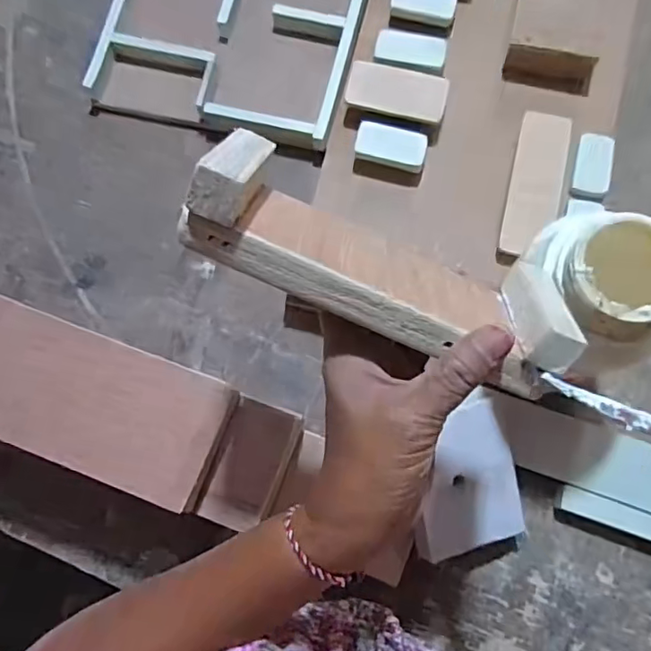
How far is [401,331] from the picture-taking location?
0.726 ft

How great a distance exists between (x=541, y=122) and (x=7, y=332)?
1.476 ft

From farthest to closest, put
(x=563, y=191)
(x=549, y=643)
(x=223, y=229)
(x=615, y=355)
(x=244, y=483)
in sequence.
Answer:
(x=563, y=191)
(x=549, y=643)
(x=244, y=483)
(x=615, y=355)
(x=223, y=229)

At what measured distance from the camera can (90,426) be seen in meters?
0.350

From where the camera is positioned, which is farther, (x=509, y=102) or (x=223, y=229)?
(x=509, y=102)

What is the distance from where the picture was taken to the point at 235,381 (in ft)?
1.526

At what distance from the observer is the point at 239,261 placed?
0.713ft

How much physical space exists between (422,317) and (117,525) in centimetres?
34.1

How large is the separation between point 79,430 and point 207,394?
84 mm

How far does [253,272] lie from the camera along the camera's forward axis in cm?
21.8

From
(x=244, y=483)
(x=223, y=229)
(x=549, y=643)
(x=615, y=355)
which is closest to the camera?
(x=223, y=229)

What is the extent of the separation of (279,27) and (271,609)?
49.6 centimetres

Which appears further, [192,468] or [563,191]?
[563,191]

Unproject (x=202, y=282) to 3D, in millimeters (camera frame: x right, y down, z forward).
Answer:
(-106, -36, 489)

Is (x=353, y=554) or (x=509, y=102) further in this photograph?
(x=509, y=102)

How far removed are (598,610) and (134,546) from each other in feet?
1.199

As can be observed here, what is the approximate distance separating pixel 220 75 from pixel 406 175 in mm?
201

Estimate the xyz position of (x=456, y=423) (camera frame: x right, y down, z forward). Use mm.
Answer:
(94, 71, 393)

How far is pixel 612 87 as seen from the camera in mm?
509

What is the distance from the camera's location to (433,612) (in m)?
0.415

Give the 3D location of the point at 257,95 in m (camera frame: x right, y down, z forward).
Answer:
(-0.063, -0.213, 0.539)

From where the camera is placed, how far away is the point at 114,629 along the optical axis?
27.2 cm

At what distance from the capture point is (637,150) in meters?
0.513
